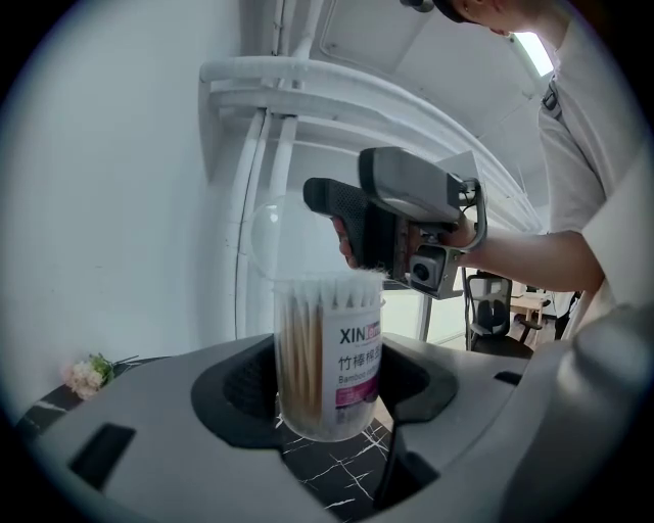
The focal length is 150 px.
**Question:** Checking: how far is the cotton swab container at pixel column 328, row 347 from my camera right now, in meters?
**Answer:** Looks like 0.057 meters.

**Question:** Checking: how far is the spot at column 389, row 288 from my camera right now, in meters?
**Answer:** Looks like 1.509 meters.

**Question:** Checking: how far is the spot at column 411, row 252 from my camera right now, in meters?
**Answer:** Looks like 0.141 meters.

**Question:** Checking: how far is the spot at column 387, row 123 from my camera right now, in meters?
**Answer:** Looks like 0.814 meters.

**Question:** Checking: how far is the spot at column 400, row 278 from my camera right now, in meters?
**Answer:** Looks like 0.146 meters.

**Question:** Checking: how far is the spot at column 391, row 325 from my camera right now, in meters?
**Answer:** Looks like 1.527 meters.

